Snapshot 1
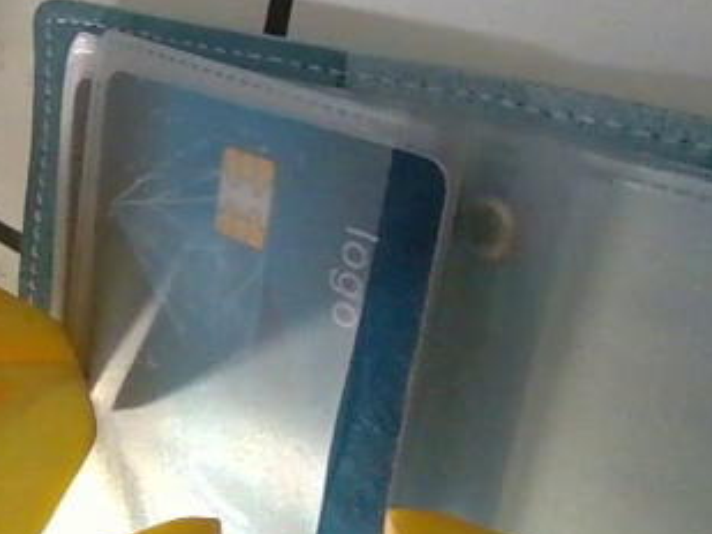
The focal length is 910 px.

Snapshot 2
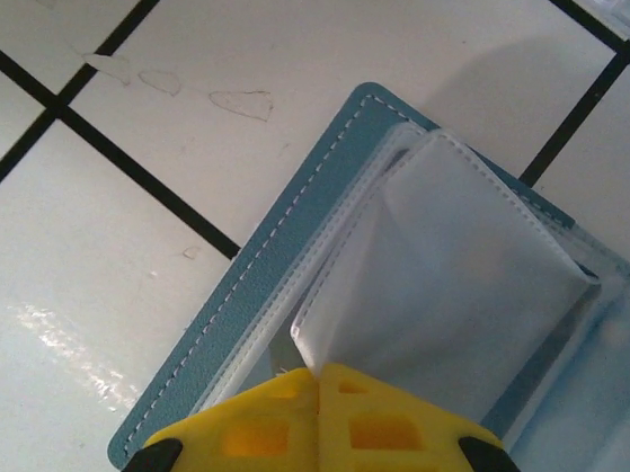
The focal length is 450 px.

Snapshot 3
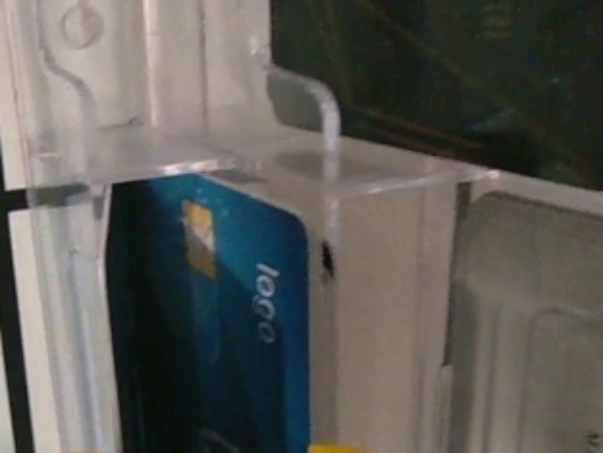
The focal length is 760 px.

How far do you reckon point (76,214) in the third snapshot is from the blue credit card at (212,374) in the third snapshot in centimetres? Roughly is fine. 4 centimeters
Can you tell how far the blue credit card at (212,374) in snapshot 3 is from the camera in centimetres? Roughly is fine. 12 centimeters
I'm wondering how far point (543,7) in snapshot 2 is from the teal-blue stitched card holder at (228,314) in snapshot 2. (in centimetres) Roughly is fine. 11 centimeters
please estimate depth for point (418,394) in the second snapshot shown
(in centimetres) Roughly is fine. 10 centimeters
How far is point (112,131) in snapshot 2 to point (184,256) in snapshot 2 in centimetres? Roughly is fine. 3 centimeters
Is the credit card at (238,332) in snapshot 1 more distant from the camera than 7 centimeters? yes
